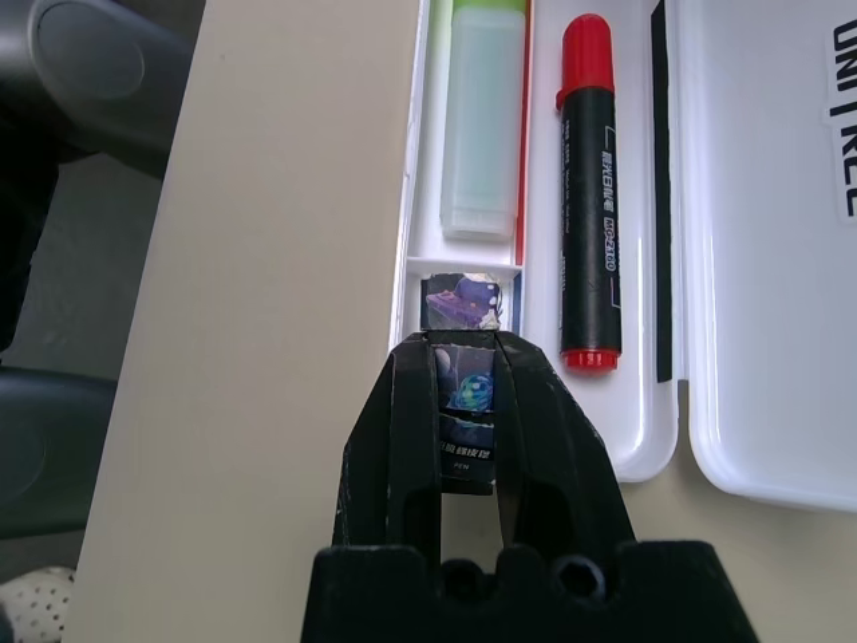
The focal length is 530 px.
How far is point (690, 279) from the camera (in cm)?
16.4
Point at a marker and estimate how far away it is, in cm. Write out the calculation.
Pixel: (591, 344)
Endpoints: (563, 194), (617, 193)
Apparent size = sqrt((617 - 563)**2 + (194 - 193)**2) = 54 px
Physical size ~ 1.7 cm
Depth = focal length * physical size / apparent size = 530 * 1.7 / 54 = 16.7 cm
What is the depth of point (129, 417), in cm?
16.0
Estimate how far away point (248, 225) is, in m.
0.17
